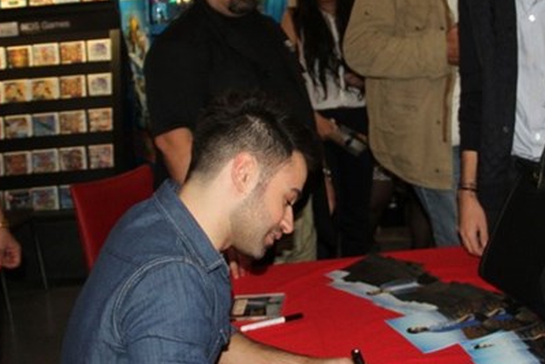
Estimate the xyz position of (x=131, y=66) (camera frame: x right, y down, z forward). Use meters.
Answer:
(-0.85, -0.70, 5.64)

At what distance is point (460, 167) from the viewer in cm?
279

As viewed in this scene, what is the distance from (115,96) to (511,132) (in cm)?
334

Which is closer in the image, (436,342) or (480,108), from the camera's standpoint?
(436,342)

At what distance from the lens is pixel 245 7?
9.65 ft

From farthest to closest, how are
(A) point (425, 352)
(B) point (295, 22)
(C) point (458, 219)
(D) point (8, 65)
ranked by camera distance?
(D) point (8, 65)
(B) point (295, 22)
(C) point (458, 219)
(A) point (425, 352)

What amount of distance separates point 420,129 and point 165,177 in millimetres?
876

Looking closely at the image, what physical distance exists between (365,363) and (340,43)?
294 centimetres

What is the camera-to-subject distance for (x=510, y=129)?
8.43ft

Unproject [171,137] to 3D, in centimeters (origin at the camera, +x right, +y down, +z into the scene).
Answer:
(-31, -14, 283)

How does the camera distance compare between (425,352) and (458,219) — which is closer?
(425,352)

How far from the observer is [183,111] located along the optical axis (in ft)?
9.31

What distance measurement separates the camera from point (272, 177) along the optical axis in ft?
5.08

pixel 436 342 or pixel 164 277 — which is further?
pixel 436 342

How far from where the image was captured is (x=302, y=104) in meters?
3.09

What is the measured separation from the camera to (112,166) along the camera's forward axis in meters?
5.55

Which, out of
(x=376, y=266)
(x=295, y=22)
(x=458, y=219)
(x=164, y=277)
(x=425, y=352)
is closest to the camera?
(x=164, y=277)

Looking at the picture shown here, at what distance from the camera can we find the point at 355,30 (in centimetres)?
327

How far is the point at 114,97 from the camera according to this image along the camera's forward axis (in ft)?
18.0

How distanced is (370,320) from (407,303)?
126mm

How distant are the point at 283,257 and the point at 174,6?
2723 mm

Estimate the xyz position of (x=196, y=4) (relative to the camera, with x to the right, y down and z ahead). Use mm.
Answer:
(-248, -575, 2994)

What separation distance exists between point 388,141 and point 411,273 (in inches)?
40.5
